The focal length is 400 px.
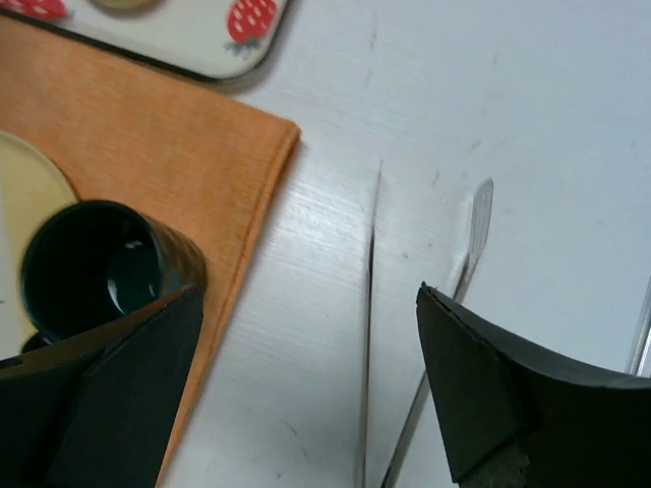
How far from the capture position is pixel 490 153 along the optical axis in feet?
1.077

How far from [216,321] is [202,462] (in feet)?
0.359

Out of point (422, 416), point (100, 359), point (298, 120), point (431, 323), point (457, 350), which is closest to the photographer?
point (100, 359)

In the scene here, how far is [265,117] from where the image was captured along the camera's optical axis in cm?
30.2

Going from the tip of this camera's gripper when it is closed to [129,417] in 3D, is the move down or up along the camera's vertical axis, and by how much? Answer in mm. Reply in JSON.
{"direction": "down", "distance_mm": 24}

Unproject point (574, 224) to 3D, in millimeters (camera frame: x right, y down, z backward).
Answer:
(202, -21, -321)

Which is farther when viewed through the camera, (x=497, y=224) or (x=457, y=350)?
(x=497, y=224)

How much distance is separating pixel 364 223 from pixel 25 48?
315 millimetres

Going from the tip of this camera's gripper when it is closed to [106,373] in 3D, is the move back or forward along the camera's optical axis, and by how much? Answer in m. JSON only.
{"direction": "back", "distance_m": 0.064}

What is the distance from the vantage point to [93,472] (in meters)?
0.082

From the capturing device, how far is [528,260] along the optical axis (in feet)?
1.044

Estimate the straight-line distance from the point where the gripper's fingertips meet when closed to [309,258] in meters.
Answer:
0.170

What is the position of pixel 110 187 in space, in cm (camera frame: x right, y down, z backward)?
(-17.3, -5.0, -31.8)

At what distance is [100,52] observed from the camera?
1.052ft

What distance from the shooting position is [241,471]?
302mm

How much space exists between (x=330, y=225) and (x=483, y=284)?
0.430ft

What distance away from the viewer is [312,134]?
13.02 inches

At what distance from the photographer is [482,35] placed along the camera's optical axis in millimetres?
340

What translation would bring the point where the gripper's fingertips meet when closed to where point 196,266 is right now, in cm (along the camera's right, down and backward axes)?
(-8.5, -0.5, -13.2)

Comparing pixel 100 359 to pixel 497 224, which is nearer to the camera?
pixel 100 359

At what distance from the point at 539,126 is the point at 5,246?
17.47 inches

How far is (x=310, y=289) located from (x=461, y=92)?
208 millimetres

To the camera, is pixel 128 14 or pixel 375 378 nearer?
pixel 375 378

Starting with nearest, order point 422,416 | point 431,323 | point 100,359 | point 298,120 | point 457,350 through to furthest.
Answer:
point 100,359 → point 457,350 → point 431,323 → point 422,416 → point 298,120

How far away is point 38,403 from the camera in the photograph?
6.5 cm

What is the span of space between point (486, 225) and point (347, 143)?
13.2 centimetres

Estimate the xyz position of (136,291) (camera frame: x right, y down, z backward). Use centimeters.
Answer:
(-14.6, 3.2, -30.6)
